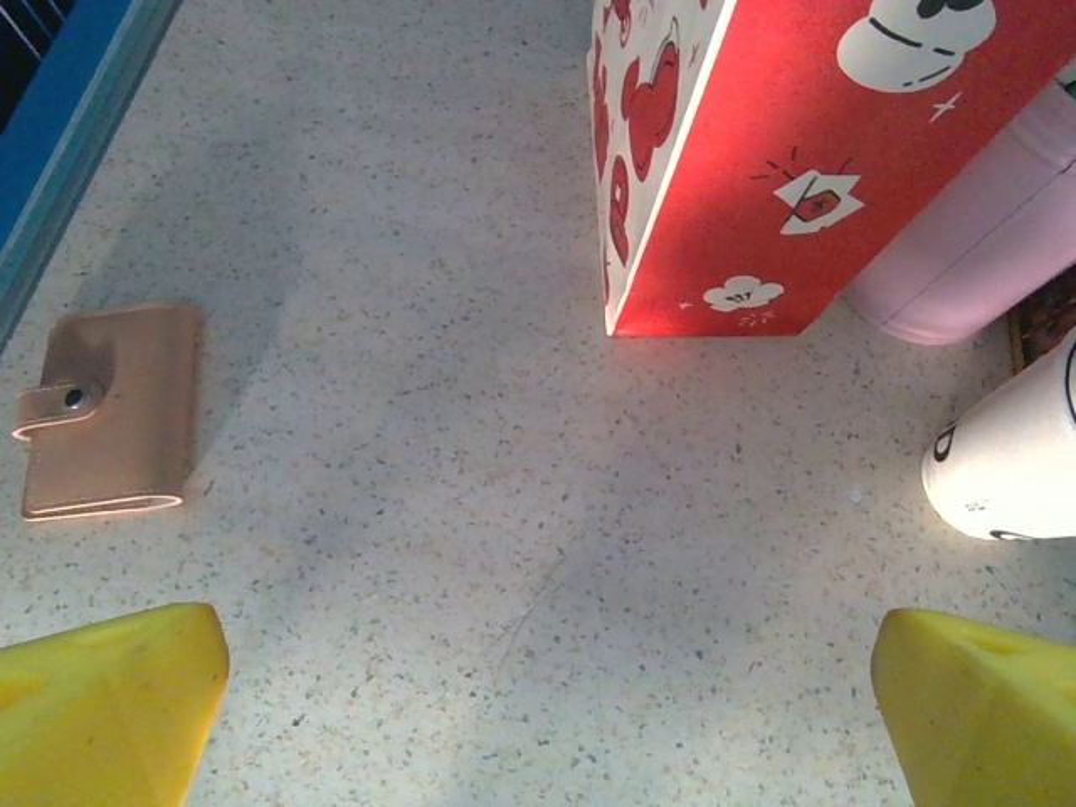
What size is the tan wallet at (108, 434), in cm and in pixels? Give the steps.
Actual size ≈ 10.6 cm
Edges: (108, 310), (108, 515)
Apparent size = 515 − 310 = 205 px
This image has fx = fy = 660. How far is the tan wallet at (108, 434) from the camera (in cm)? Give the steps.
Distance from the camera = focal length × actual size ÷ apparent size = 660 × 10.6 ÷ 205 = 34.1 cm
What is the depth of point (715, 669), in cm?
30.3
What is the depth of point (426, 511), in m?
0.324
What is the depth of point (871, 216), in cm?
25.9
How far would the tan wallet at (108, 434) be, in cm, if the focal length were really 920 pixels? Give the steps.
Distance from the camera = focal length × actual size ÷ apparent size = 920 × 10.6 ÷ 205 = 47.6 cm
